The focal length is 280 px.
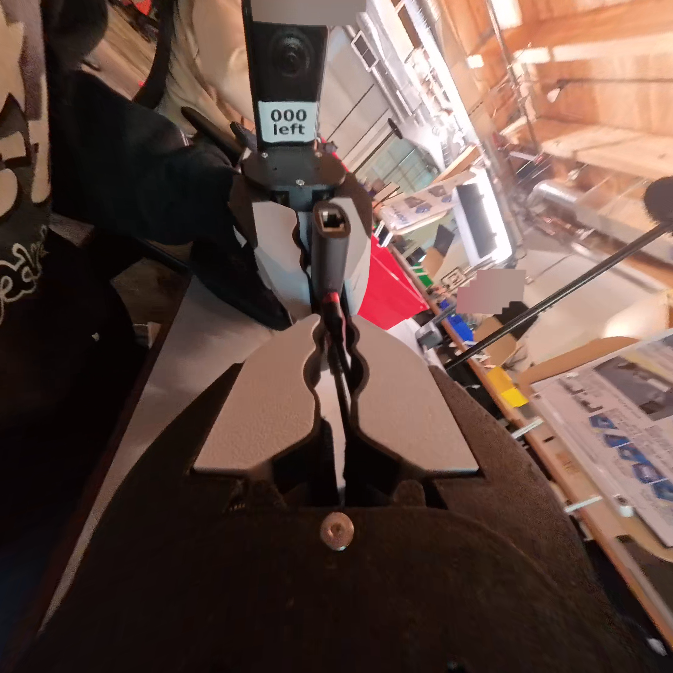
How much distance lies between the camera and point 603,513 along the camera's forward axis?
71.66 inches

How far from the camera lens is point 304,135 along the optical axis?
0.208m

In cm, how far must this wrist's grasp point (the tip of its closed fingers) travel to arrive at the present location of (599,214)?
451.0

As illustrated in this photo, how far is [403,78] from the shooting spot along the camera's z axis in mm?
4976

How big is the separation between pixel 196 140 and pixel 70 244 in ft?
2.472

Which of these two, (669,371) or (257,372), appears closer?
(257,372)

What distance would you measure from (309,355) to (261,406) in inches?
1.01

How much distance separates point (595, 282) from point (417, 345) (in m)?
5.374

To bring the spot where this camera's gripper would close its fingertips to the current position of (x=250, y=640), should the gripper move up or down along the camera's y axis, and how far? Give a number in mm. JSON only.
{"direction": "down", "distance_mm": 50}

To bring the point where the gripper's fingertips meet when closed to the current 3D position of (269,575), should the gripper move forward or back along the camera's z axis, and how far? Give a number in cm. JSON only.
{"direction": "back", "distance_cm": 10.0}

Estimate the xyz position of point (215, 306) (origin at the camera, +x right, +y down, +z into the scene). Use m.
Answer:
(-0.105, -0.026, 0.245)

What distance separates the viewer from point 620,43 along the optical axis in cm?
231.3

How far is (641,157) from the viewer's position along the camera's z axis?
2.969m

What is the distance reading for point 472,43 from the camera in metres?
4.056

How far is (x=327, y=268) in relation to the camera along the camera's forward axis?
135 mm

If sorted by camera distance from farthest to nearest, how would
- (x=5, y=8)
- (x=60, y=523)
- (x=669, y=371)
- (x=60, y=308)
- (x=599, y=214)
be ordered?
(x=599, y=214), (x=669, y=371), (x=60, y=308), (x=60, y=523), (x=5, y=8)

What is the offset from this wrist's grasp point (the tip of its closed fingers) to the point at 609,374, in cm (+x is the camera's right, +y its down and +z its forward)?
(51.4, 7.9, 38.6)

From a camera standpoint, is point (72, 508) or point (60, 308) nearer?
point (72, 508)

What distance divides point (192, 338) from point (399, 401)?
6.84 inches

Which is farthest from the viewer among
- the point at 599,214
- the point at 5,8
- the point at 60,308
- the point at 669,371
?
the point at 599,214

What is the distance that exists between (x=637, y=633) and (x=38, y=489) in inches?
74.58

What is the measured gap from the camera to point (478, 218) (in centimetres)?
85.8

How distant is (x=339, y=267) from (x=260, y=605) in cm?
12.0

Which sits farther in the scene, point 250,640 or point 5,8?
point 5,8

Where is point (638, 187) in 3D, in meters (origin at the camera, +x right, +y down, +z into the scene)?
(3.366, -1.659, 3.147)

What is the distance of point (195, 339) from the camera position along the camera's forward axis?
205 millimetres

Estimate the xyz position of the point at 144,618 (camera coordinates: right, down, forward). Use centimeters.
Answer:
(-2.7, 4.0, 4.0)
